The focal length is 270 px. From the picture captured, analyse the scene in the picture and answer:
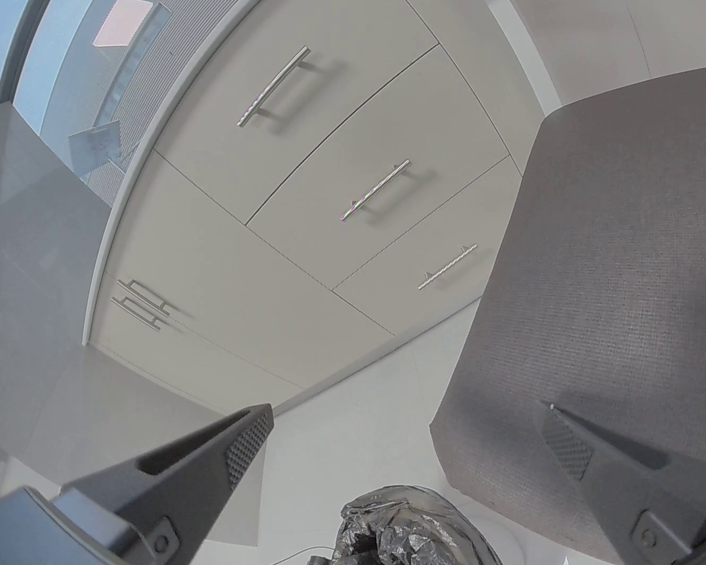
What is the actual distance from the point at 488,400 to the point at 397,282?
0.473 meters

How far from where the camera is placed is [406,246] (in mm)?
531

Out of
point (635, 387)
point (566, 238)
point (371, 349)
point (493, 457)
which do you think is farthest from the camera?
point (371, 349)

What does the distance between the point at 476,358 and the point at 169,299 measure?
0.709 m

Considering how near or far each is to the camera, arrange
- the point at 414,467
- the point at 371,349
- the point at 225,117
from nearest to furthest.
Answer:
the point at 225,117, the point at 414,467, the point at 371,349

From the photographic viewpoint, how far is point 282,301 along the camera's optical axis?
2.046 feet

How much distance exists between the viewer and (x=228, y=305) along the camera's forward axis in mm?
633

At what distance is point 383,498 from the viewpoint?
34.2 centimetres

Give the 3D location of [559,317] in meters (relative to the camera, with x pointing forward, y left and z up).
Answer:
(0.114, -0.102, -0.019)

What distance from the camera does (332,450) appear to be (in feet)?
2.568

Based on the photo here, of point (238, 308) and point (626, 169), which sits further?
point (238, 308)

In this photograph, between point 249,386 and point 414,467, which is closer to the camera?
point 414,467

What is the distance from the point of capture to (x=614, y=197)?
11.6 cm

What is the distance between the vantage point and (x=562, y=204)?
14.9 centimetres

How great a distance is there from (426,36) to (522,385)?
0.441 meters

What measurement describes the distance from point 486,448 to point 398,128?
0.425 m

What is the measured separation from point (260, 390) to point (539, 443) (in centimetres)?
92.2

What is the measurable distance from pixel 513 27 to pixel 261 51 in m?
0.333

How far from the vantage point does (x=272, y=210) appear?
0.484 metres

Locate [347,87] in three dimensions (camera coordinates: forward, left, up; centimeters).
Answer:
(35.3, 1.7, 28.3)

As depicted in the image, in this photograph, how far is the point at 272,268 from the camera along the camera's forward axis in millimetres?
566

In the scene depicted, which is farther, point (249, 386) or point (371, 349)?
point (249, 386)

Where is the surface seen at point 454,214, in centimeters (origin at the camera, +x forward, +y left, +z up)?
(48.4, -18.8, 12.8)
